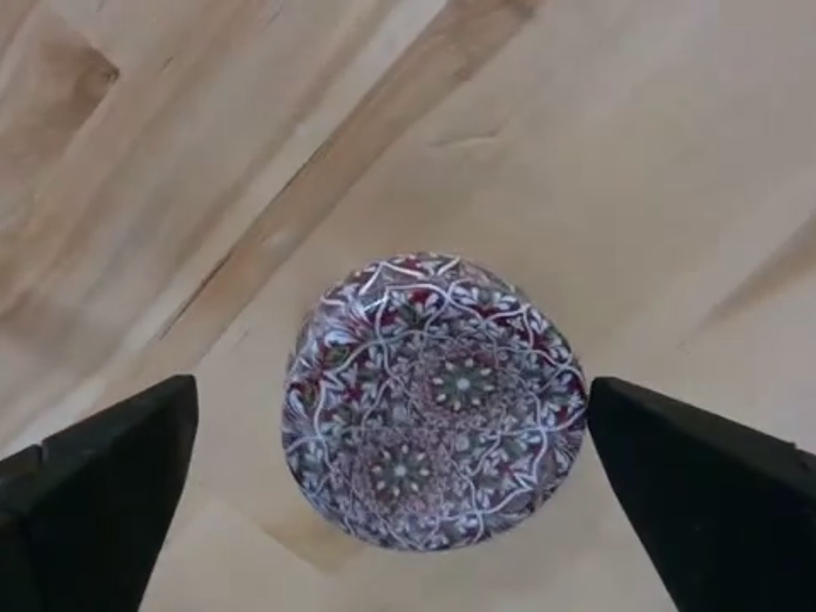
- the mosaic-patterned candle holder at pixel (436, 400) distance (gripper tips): 1.4 cm
